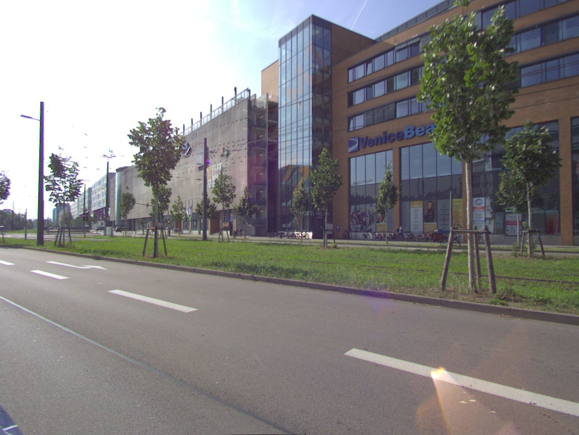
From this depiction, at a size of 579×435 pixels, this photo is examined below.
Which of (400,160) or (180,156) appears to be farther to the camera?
(400,160)

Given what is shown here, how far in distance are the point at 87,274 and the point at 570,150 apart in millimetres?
36536

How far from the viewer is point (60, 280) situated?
9487 millimetres

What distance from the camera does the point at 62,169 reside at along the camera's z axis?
21721 mm

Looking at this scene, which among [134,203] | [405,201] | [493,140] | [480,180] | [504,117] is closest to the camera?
[504,117]

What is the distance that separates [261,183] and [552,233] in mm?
39858

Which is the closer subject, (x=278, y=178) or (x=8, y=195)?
(x=8, y=195)

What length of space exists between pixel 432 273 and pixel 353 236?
35750mm

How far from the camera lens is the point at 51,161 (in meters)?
21.5

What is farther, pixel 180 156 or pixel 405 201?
pixel 405 201

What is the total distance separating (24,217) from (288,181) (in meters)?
32.9

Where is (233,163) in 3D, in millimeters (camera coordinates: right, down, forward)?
(-10287, -9485, 65198)

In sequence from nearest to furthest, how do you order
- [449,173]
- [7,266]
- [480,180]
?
1. [7,266]
2. [480,180]
3. [449,173]

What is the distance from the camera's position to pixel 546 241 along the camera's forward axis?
32.5 metres

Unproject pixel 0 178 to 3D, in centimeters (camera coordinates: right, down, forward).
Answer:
(-2417, -312, 2875)

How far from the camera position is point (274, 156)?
2432 inches

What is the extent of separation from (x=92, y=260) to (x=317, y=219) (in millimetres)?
35642

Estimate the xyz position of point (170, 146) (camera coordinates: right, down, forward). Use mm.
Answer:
(-4781, -2743, 14223)

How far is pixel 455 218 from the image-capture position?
37.7 metres

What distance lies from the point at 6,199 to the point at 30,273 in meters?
24.2

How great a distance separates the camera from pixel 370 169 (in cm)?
5141

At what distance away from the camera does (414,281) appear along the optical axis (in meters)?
9.17

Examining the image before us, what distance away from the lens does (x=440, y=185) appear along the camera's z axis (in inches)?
1530
